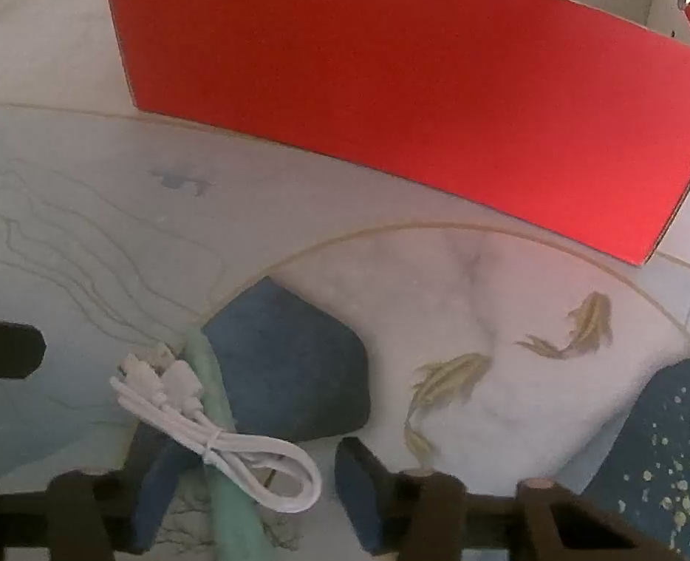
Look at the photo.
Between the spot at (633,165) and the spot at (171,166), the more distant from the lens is the spot at (171,166).
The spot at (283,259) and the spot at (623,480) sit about one hundred fifty-seven millimetres from each other.
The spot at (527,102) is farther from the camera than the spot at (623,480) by twenty-nine millimetres.
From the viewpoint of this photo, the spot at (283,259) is two hundred twenty-three millimetres away.
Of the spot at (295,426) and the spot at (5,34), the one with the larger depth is the spot at (5,34).
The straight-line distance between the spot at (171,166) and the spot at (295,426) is one hundred forty-nine millimetres.
